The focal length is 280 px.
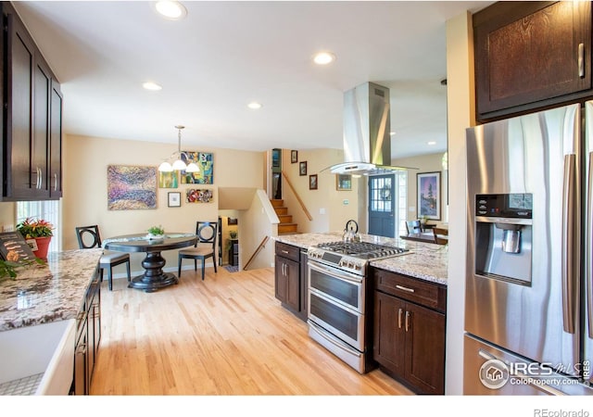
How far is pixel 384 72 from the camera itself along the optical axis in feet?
7.74

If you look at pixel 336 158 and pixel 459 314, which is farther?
pixel 336 158

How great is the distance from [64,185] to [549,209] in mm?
5919

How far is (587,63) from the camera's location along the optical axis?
121cm

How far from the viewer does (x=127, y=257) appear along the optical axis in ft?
14.4

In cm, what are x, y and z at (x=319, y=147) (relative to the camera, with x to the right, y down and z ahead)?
(48, -127, 591)

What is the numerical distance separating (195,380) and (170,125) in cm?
330

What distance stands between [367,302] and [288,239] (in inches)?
53.3

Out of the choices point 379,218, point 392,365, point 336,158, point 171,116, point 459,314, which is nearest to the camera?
point 459,314

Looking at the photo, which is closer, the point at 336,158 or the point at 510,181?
the point at 510,181

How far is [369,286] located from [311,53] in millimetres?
1785

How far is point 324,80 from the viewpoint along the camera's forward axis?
8.19 ft

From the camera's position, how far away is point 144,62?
216 cm

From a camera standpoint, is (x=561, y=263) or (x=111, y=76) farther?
(x=111, y=76)

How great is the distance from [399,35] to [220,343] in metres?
2.90

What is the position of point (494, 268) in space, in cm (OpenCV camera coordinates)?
(103, 31, 146)

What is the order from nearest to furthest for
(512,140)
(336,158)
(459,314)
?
(512,140), (459,314), (336,158)

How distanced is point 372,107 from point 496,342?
6.59ft

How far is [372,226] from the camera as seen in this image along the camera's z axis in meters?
7.85

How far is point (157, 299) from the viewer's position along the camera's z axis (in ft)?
12.6

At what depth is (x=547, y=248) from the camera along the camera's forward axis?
1234 millimetres

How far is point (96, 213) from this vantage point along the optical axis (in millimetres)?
4805

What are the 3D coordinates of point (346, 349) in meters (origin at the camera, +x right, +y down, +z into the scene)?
(0.40, 1.15, 2.30)
